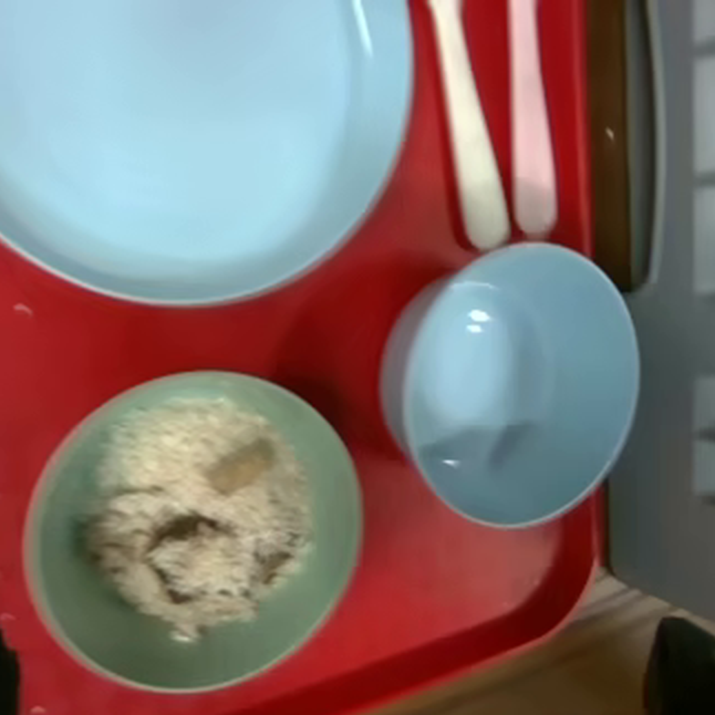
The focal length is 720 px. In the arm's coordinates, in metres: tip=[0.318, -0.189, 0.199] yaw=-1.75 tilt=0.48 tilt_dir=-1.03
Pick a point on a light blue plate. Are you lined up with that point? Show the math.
Light blue plate: at (160, 136)
Going straight down, the gripper lands at: (143, 417)
Error right in the picture ≈ 0.009 m
Error up in the picture ≈ 0.106 m
Picture right, in the arm's axes = (cos(yaw), sin(yaw)) = (cos(-1.75), sin(-1.75)) = (-0.178, -0.984)
Picture up, in the arm's axes = (-sin(yaw), cos(yaw)) = (0.984, -0.178)
Move = error right × picture right + error up × picture up = 0.009 × (-0.178, -0.984) + 0.106 × (0.984, -0.178) = (0.103, -0.028) m
Goal = tip + move = (0.318, -0.189) + (0.103, -0.028) = (0.421, -0.217) m
Distance to move = √(0.103² + (-0.028)²) = 0.107 m
Lined up (within 0.02 m)? 0.107 ≥ 0.02, so no
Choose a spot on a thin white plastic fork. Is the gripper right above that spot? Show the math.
Thin white plastic fork: at (474, 162)
Going straight down, the gripper lands at: (143, 417)
Error right in the picture ≈ 0.146 m
Error up in the picture ≈ 0.106 m
Picture right, in the arm's axes = (cos(yaw), sin(yaw)) = (cos(-1.75), sin(-1.75)) = (-0.178, -0.984)
Picture up, in the arm's axes = (-sin(yaw), cos(yaw)) = (0.984, -0.178)
Move = error right × picture right + error up × picture up = 0.146 × (-0.178, -0.984) + 0.106 × (0.984, -0.178) = (0.078, -0.163) m
Goal = tip + move = (0.318, -0.189) + (0.078, -0.163) = (0.396, -0.352) m
Distance to move = √(0.078² + (-0.163)²) = 0.181 m
Lined up (within 0.02 m)? 0.181 ≥ 0.02, so no
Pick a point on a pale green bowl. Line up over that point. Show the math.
Pale green bowl: at (125, 645)
Going straight down, the gripper lands at: (143, 417)
Error right in the picture ≈ -0.013 m
Error up in the picture ≈ -0.080 m
Picture right, in the arm's axes = (cos(yaw), sin(yaw)) = (cos(-1.75), sin(-1.75)) = (-0.178, -0.984)
Picture up, in the arm's axes = (-sin(yaw), cos(yaw)) = (0.984, -0.178)
Move = error right × picture right + error up × picture up = -0.013 × (-0.178, -0.984) + (-0.080) × (0.984, -0.178) = (-0.076, 0.027) m
Goal = tip + move = (0.318, -0.189) + (-0.076, 0.027) = (0.242, -0.162) m
Distance to move = √((-0.076)² + 0.027²) = 0.081 m
Lined up already (within 0.02 m)? 0.081 ≥ 0.02, so no
